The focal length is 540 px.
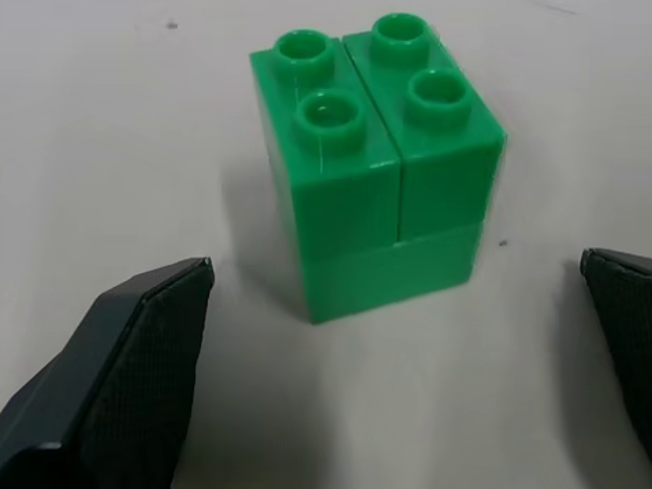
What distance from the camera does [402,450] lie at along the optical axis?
0.086 m

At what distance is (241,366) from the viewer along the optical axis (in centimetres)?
9.7

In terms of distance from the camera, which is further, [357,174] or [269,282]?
[269,282]

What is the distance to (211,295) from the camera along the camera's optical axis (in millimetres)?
107

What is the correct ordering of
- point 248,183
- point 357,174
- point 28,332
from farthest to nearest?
1. point 248,183
2. point 28,332
3. point 357,174

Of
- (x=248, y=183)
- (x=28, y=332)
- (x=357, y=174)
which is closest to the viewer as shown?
(x=357, y=174)

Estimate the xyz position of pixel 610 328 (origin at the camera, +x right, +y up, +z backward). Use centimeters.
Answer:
(4.8, -1.4, -8.7)

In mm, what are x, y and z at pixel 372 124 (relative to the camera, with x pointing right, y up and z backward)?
(7, 18, -82)

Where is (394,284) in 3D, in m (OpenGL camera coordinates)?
(0.013, -0.007, -0.099)

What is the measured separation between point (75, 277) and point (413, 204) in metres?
0.071

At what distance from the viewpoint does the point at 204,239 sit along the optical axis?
0.378 feet

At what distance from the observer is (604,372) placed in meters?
0.093

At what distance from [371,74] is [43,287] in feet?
0.252

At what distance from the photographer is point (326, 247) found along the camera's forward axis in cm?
8.6

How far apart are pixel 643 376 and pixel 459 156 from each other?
1.68 inches

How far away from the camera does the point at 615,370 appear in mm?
88

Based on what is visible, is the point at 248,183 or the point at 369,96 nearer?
the point at 369,96

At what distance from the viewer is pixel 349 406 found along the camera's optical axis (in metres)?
0.092

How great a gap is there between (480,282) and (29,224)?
3.84 inches

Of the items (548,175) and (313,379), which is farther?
(548,175)

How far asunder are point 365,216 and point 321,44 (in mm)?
31

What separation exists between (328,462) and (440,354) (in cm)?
2.7

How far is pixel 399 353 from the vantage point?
0.098 m
